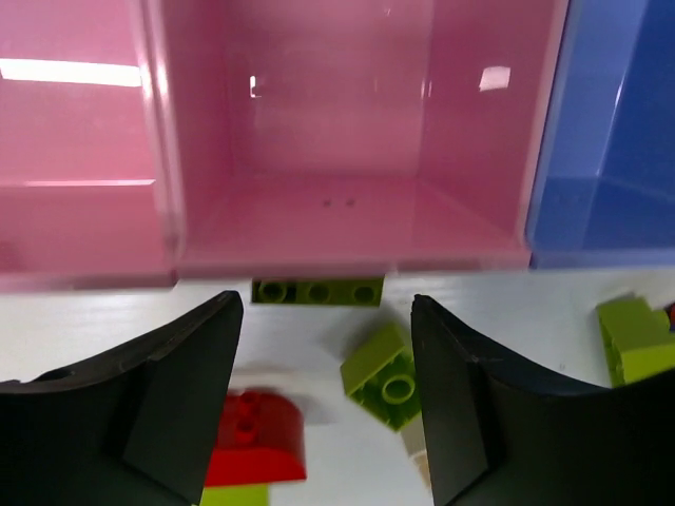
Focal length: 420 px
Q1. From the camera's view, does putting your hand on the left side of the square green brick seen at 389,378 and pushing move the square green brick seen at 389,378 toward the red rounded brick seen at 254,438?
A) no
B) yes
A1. A)

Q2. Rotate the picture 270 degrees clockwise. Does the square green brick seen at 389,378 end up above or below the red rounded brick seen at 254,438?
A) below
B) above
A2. B)

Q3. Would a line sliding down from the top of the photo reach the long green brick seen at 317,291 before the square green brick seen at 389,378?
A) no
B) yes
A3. B)

